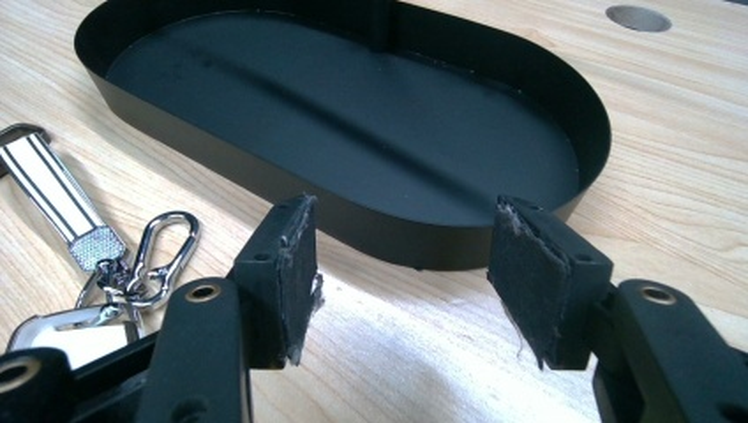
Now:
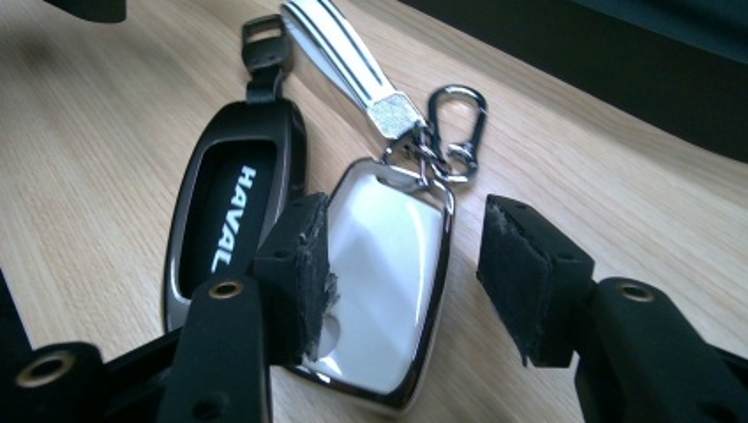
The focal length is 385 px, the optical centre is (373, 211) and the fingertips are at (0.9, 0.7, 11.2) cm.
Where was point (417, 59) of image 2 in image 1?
[152, 191]
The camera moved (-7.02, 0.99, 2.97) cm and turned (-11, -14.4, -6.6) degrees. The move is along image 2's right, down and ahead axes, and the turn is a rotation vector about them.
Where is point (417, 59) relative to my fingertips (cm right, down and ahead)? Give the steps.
Same point in image 1: (152, 191)
Lens distortion: small
Without the rotation = (152, 191) rotated by (11, 14.4, 6.6) degrees = (269, 102)
Shift in x = 269 − 417 = -148 px
Pixels from centre = 269 − 373 = -104 px
Depth = (focal length × move right − pixels from centre × move ahead) / shift = (385 × (-7.02) − (-104) × 2.97) / (-148) = (-2702.7 − (-308.88)) / (-148) = -2393.82 / (-148) = 16.2 cm
Right of the camera = (x − centre x) × depth / focal length = (417 − 373) × 16.2 / 385 = 1.9 cm
Down from the camera = (y − centre y) × depth / focal length = (59 − 211) × 16.2 / 385 = -6.4 cm
Offset = (right, down, depth) − fingertips = (1.9, -6.4, 16.2) − (0.9, 0.7, 11.2) = (1.0, -7.1, 5.0) cm
Is that point where the fingertips would close? no
